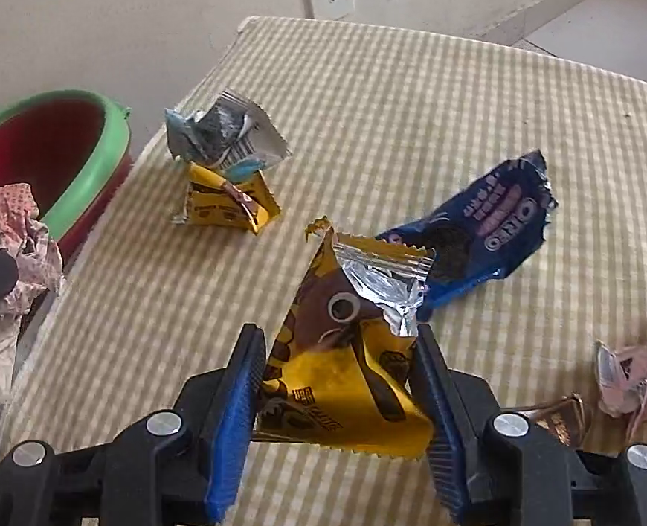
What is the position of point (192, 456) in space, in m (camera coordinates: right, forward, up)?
(-0.024, 0.076, -0.036)

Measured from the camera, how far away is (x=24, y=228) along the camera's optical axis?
18.0cm

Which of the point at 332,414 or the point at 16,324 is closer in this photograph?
the point at 332,414

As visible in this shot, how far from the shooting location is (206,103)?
37.5cm

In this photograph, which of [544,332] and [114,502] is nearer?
[114,502]

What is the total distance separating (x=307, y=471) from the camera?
0.216m

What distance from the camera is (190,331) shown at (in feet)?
0.877

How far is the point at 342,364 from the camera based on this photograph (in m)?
0.104

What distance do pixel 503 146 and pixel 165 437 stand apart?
0.301m

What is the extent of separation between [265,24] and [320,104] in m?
0.158

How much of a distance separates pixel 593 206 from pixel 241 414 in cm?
27.1

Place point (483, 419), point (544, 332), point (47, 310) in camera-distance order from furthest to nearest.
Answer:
point (47, 310) > point (544, 332) > point (483, 419)

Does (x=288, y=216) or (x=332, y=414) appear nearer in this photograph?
(x=332, y=414)

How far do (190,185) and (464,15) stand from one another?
0.897 m

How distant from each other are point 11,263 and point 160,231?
0.147m

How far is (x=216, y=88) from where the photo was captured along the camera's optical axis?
0.385 metres

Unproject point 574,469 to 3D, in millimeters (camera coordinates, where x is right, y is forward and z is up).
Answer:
(45, 68, -39)

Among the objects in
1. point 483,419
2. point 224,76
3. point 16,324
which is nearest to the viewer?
point 483,419

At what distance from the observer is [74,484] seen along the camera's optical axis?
0.066 metres

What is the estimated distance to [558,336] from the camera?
9.01 inches

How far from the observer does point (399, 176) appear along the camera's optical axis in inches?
11.92

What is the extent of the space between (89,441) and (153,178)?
0.203 m

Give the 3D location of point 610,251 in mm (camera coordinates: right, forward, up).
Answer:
(181, 248, 4)
